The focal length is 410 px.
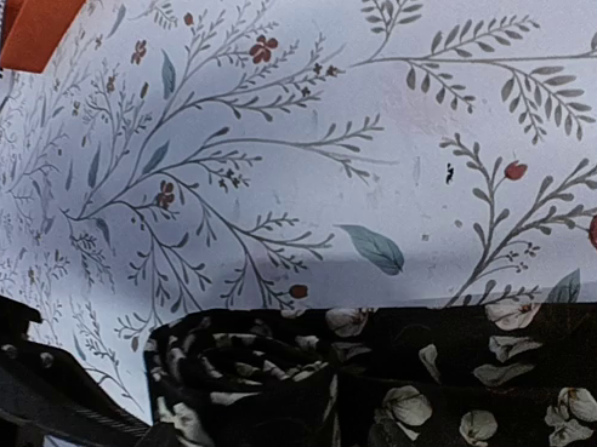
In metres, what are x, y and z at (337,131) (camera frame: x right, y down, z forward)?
(0.014, -0.032, 0.143)

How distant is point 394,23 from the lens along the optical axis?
0.128 metres

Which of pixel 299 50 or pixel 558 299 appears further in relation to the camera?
pixel 299 50

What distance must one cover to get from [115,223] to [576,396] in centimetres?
24.1

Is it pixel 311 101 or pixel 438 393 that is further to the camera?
pixel 311 101

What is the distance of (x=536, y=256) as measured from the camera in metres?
0.103

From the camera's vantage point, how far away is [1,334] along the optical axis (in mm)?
108

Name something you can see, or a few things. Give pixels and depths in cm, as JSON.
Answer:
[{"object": "coil", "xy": [254, 388], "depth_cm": 9.8}]

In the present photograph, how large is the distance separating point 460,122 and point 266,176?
7.7 centimetres

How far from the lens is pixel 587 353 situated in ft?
0.283

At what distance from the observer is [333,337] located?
0.450 ft

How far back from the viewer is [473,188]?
115 millimetres

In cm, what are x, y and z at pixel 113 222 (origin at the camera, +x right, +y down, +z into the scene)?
(-11.2, -0.1, 23.5)

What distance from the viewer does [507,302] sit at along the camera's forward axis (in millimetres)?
108

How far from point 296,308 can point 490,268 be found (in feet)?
0.238

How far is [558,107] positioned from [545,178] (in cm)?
2.1

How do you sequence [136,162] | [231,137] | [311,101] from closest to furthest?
[311,101]
[231,137]
[136,162]

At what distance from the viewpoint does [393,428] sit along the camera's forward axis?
0.090 m
